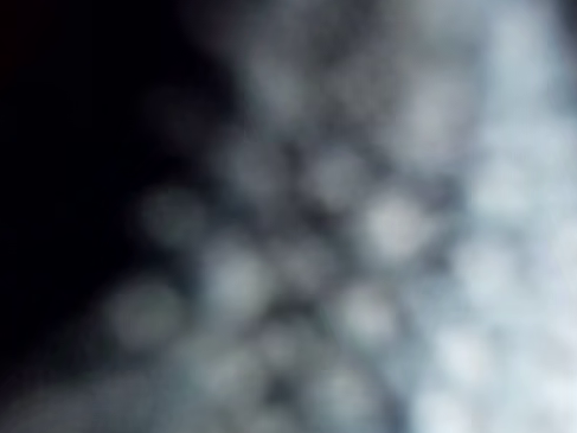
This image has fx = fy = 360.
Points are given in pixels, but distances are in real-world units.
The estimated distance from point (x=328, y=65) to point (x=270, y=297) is 4.6 cm.
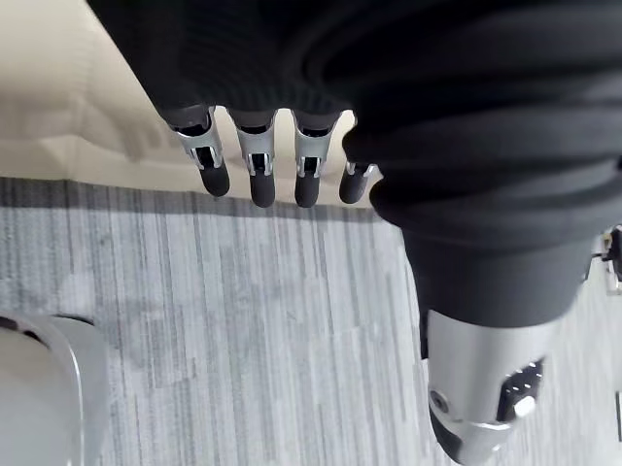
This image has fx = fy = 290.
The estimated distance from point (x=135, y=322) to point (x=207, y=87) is 58.4 cm.
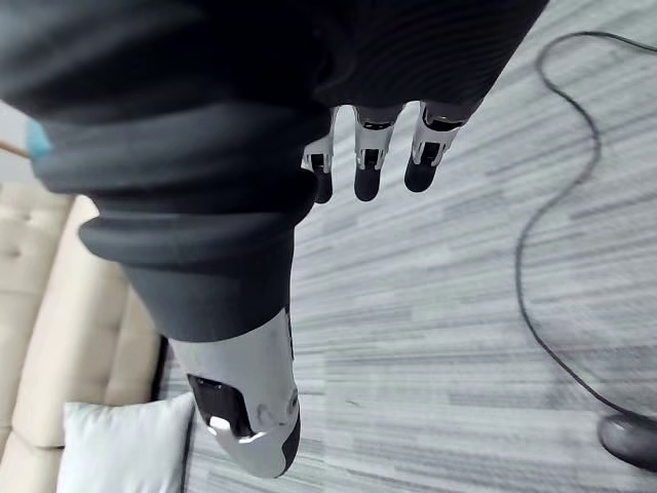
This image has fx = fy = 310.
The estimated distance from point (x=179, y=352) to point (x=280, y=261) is 3.1 cm.
